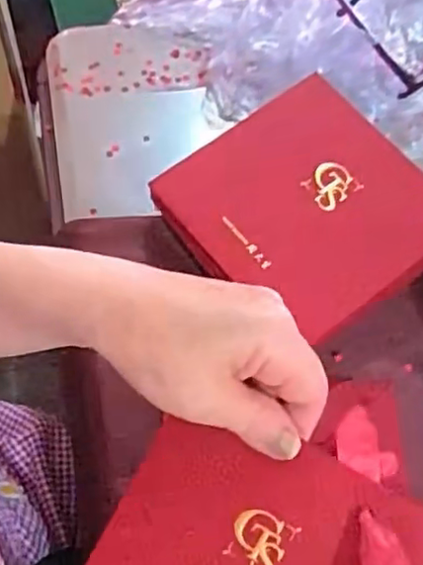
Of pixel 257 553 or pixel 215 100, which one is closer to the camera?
pixel 257 553

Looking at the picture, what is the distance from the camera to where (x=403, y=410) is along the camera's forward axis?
378 mm

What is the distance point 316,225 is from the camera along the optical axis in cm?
39.6

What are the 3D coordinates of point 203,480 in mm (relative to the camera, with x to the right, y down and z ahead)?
(-4, 95, 284)

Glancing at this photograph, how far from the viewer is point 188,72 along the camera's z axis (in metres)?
0.51

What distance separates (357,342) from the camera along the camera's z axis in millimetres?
391

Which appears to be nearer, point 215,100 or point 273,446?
point 273,446

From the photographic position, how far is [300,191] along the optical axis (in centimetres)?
40.4

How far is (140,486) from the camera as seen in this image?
11.53 inches

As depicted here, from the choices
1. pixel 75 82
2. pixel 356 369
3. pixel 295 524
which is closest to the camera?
pixel 295 524

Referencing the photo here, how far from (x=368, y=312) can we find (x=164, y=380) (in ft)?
0.62

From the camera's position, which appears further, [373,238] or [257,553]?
[373,238]

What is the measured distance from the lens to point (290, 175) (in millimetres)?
405

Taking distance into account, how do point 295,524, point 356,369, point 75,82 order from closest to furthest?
point 295,524 → point 356,369 → point 75,82

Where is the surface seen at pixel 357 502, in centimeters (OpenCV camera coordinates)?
(6.5, 9.8, 26.7)

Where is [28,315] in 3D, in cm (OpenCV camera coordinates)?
(-8.3, 1.6, 27.6)

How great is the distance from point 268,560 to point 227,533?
0.073 ft

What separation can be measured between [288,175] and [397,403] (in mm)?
154

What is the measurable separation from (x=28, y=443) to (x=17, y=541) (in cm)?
12.9

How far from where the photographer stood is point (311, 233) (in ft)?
1.29

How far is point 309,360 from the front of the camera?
25.9 cm

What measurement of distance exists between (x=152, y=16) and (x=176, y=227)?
0.22 m

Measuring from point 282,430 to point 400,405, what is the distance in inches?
5.42
